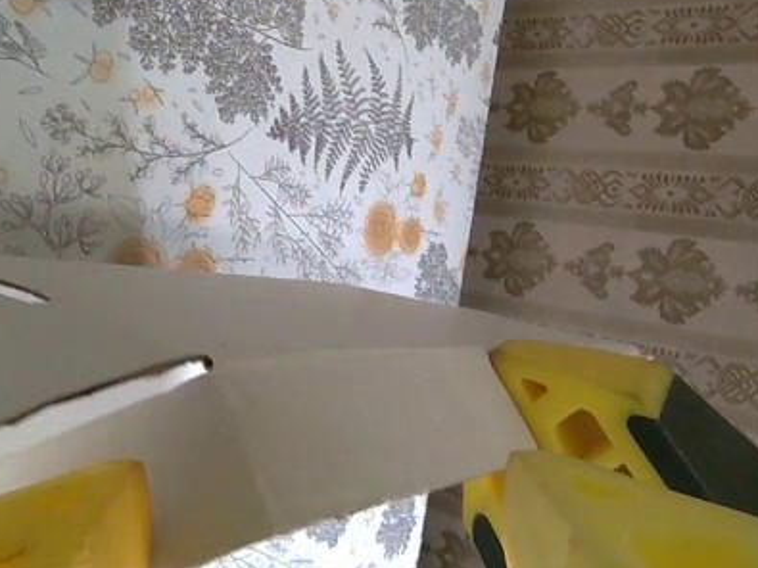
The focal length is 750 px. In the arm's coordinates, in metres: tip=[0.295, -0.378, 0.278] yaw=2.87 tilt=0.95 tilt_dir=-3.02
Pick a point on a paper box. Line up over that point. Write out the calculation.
Paper box: at (355, 398)
Going straight down, the gripper lands at: (257, 465)
Gap right in the image ≈ 0.027 m
Gap up in the image ≈ 0.000 m
Image right, in the arm's axes = (cos(yaw), sin(yaw)) = (cos(2.87), sin(2.87)) = (-0.963, 0.268)
Image up, in the arm's axes = (-sin(yaw), cos(yaw)) = (-0.268, -0.963)
Move = gap right × image right + gap up × image up = 0.027 × (-0.963, 0.268) + 0.000 × (-0.268, -0.963) = (-0.026, 0.007) m
New position = tip + move = (0.295, -0.378) + (-0.026, 0.007) = (0.269, -0.371) m
Distance to move = √((-0.026)² + 0.007²) = 0.027 m
Already lined up (within 0.02 m)? 0.027 ≥ 0.02, so no
